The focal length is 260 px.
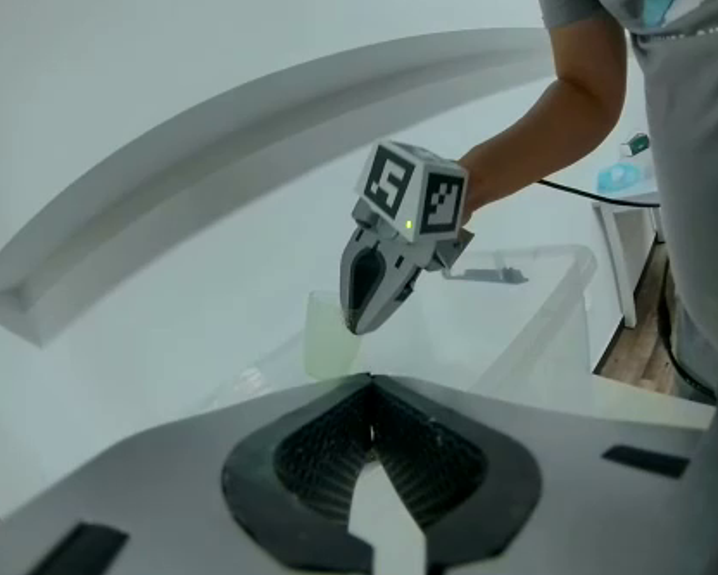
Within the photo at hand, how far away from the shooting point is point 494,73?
0.645 m

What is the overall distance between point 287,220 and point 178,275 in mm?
252

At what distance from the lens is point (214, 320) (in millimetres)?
507

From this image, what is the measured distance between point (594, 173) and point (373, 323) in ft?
4.299

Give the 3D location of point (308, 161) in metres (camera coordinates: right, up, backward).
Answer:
(-0.114, 0.272, -0.519)

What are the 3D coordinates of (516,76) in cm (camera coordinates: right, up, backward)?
(59.5, 76.9, -67.8)

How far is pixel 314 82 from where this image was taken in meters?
0.422

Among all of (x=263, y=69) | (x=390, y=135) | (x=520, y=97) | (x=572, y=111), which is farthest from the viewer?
(x=520, y=97)

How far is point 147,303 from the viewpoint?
1.523 ft

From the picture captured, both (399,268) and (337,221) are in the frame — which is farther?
(337,221)

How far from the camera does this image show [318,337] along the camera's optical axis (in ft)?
1.027

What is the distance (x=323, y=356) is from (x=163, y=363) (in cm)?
41.5

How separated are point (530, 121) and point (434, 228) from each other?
0.182 m

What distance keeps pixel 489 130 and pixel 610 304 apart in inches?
39.94

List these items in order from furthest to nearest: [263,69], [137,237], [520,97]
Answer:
[520,97], [137,237], [263,69]

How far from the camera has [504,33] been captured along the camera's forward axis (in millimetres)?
504

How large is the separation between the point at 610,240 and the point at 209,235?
1480 millimetres

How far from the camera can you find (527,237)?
720 mm

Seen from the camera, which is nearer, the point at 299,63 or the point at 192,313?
the point at 299,63

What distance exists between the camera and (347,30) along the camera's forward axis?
1.135ft

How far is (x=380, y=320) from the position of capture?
275 millimetres

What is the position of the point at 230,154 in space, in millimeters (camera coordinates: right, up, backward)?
(-274, 269, -470)

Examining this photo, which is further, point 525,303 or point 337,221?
point 337,221
